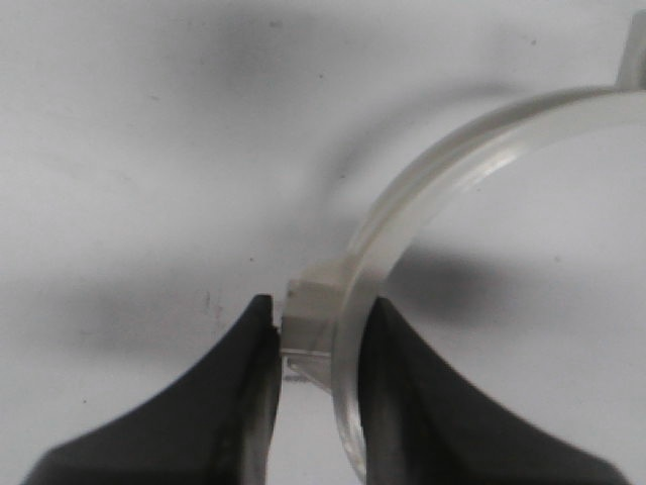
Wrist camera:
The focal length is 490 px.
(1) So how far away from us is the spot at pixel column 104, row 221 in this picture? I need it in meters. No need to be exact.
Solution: The depth is 0.14 m.
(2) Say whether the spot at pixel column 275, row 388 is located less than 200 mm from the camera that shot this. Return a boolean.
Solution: true
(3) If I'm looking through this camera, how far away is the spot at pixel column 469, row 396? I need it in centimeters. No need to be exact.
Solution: 8 cm, roughly.
